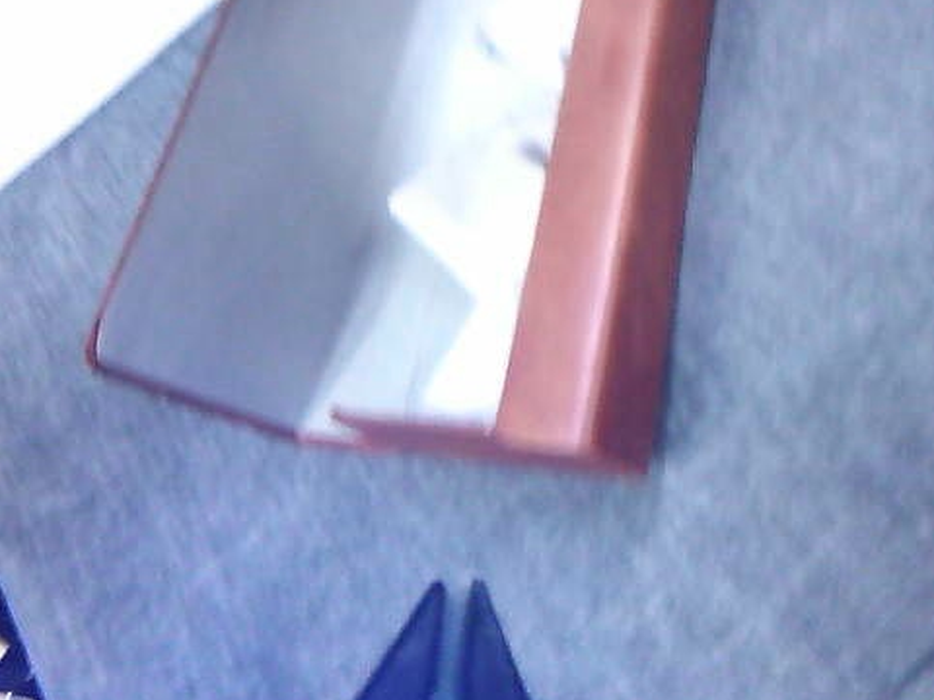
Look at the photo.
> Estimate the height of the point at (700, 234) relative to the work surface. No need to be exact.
0 cm
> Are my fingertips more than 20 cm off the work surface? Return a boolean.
False
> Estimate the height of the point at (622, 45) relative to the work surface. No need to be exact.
3 cm
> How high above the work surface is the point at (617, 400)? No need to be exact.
3 cm
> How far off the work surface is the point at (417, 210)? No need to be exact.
2 cm
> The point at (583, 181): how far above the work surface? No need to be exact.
4 cm
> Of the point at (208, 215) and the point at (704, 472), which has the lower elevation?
The point at (704, 472)
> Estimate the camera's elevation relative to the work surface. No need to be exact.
19 cm
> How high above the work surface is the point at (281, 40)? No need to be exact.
4 cm
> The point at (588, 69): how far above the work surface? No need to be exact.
3 cm
